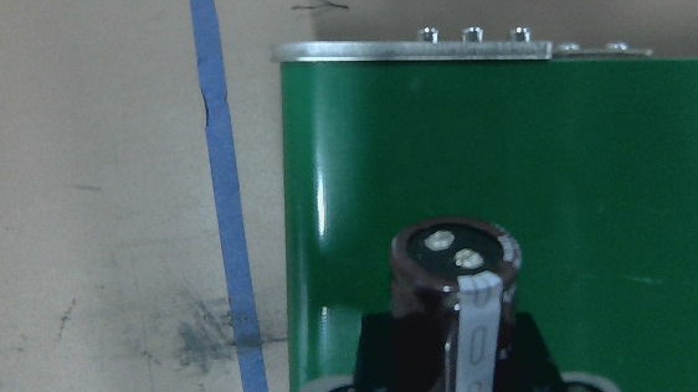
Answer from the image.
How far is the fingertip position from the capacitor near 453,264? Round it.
I'd put it at 4 centimetres.
